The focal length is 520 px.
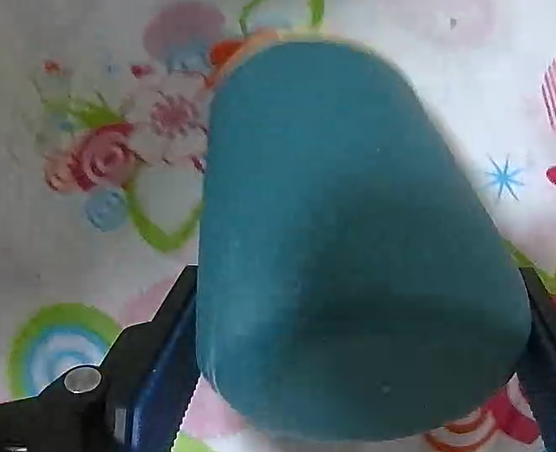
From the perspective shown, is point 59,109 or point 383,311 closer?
point 383,311

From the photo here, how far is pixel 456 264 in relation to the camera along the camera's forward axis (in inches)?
3.20

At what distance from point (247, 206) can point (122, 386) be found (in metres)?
0.040

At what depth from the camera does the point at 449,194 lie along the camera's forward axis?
9.3cm

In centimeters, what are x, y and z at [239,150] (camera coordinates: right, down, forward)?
(-0.8, -1.6, 11.1)

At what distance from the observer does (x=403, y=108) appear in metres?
0.114

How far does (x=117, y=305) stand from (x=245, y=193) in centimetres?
10.5

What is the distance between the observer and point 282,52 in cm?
13.5

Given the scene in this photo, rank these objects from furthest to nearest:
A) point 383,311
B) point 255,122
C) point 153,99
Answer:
point 153,99
point 255,122
point 383,311

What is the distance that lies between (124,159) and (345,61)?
0.109 meters

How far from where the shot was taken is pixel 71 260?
0.624 ft

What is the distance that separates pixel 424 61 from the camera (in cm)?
19.7

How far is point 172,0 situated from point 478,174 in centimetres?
15.6

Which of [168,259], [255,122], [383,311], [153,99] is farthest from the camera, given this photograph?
[153,99]

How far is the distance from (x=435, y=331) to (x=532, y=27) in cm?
18.0

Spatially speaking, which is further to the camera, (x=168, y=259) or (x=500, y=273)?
(x=168, y=259)

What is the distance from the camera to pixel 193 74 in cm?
20.8

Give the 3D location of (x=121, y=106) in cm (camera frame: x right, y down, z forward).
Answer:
(-6.7, -4.8, 20.7)

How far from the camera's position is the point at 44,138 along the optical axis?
0.207 m

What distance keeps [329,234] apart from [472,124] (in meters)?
0.130

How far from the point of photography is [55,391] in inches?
3.08

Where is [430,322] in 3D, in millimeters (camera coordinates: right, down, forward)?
(23, 15, 77)

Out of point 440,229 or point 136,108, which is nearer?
point 440,229
